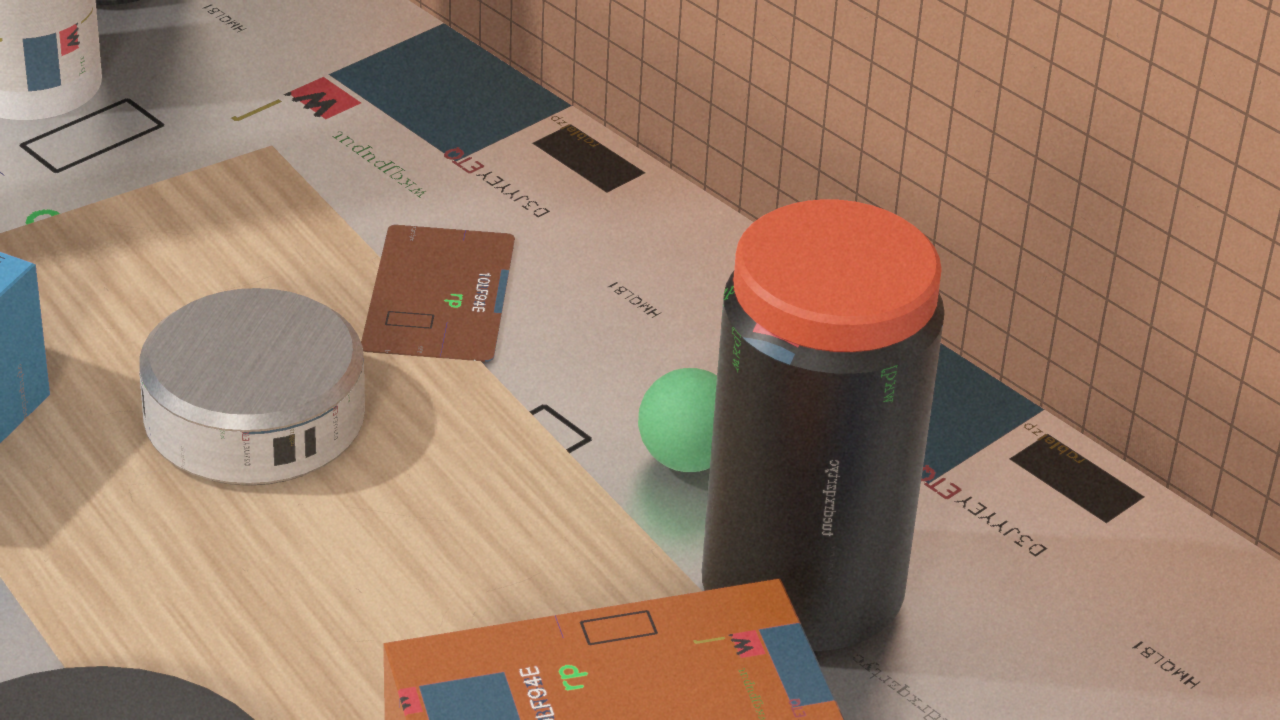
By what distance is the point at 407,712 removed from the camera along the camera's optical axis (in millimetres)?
900

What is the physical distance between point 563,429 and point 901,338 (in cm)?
21.4

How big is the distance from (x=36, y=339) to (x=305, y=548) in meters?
0.138

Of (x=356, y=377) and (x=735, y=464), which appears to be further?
(x=356, y=377)

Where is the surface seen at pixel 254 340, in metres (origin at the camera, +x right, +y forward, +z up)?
(-0.147, 1.096, 0.007)

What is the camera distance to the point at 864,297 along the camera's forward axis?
0.939 meters

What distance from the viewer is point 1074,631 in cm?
104.4

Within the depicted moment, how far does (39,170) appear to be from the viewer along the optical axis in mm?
1238

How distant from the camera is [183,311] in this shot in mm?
1108

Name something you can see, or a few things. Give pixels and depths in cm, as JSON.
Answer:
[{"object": "jar", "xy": [824, 413], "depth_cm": 95.0}, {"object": "ball", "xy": [680, 419], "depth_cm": 107.6}]

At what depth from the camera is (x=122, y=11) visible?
1.339 m

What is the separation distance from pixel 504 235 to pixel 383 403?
0.395 feet

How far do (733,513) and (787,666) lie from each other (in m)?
0.088

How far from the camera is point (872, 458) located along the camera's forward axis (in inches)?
38.05

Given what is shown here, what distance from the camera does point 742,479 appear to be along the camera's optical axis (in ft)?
3.231

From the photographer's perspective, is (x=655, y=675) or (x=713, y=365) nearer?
(x=655, y=675)

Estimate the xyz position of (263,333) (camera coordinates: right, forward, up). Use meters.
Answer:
(-0.144, 1.099, 0.010)

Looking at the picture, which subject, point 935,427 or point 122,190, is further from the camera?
point 122,190
